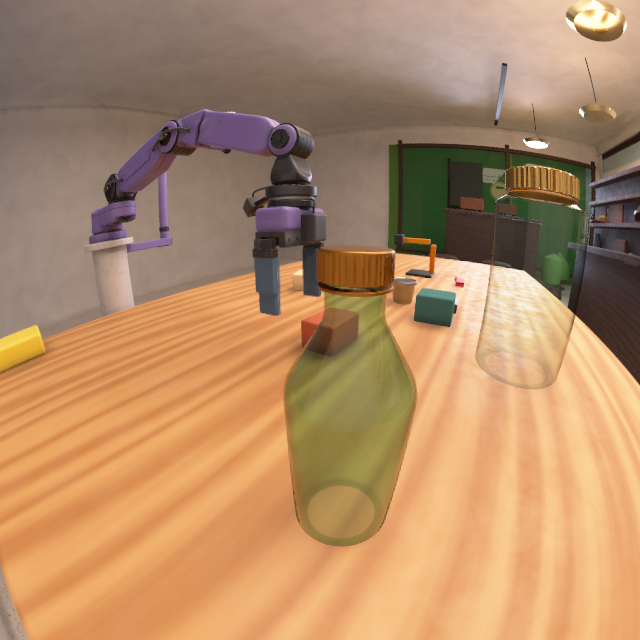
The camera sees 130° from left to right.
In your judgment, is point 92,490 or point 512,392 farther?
point 512,392

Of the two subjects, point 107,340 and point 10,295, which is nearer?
point 107,340

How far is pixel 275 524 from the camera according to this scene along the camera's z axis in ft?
0.558

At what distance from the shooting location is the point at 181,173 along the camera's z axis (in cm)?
422.8

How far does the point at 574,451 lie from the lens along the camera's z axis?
193mm

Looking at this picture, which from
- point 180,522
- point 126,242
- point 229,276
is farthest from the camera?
point 229,276

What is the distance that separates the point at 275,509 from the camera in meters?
0.184

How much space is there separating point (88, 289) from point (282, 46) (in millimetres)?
4210

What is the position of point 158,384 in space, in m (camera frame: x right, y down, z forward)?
(-0.226, 0.090, 0.344)

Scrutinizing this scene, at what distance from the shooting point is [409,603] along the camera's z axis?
105mm

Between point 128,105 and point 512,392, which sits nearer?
point 512,392

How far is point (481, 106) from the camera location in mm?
3166

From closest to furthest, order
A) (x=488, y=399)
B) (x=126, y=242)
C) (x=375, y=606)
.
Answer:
(x=375, y=606)
(x=488, y=399)
(x=126, y=242)

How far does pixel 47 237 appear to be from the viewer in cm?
246.9

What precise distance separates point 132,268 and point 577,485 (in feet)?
16.635

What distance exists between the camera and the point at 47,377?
1.047 ft

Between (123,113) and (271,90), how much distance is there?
2446 mm

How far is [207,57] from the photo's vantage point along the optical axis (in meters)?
2.136

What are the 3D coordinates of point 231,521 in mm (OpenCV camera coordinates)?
(-67, 153, 169)

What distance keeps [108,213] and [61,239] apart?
12.665 ft

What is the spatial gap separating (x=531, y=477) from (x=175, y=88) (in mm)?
4896

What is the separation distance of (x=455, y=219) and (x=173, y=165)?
479.2 centimetres

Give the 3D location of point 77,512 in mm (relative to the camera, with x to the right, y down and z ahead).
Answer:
(-208, 165, 136)
